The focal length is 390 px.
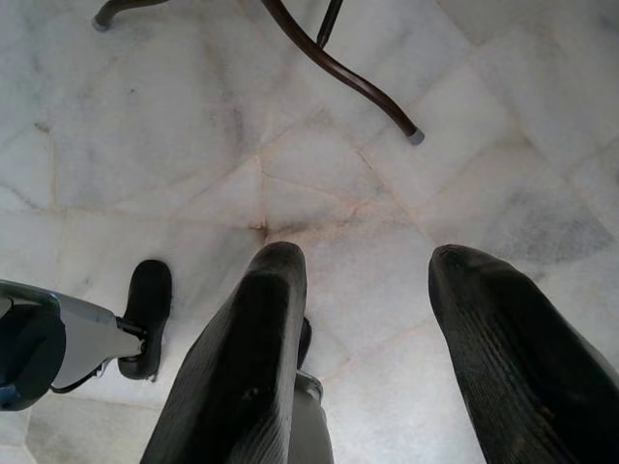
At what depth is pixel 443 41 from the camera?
712 mm

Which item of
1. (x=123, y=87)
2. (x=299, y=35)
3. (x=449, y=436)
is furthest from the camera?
(x=123, y=87)

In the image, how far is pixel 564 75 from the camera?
2.310ft

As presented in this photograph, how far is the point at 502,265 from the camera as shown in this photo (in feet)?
0.261

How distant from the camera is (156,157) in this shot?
0.698 meters

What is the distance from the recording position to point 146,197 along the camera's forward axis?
68.9 cm

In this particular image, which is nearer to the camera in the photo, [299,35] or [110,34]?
[299,35]

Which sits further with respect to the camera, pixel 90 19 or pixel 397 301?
pixel 90 19

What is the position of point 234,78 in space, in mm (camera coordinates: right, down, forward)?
(-135, -275, 712)

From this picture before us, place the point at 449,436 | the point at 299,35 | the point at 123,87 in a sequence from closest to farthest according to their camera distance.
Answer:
the point at 299,35 < the point at 449,436 < the point at 123,87

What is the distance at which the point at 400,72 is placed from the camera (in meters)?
0.704

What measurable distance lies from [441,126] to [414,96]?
0.238 feet

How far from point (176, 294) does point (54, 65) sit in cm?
49.4

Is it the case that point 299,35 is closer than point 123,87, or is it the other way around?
point 299,35

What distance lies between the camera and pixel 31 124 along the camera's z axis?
718mm

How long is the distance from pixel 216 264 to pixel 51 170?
34.9 centimetres

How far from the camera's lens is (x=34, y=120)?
2.358ft

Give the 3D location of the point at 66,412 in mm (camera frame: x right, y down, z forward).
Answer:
(-402, 302, 648)

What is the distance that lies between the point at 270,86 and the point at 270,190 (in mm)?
193

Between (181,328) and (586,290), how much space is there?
0.679m

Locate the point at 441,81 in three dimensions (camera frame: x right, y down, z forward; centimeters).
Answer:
(23.9, -26.7, 70.1)

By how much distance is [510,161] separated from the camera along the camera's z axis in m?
0.680

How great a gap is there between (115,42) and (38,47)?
0.149 m
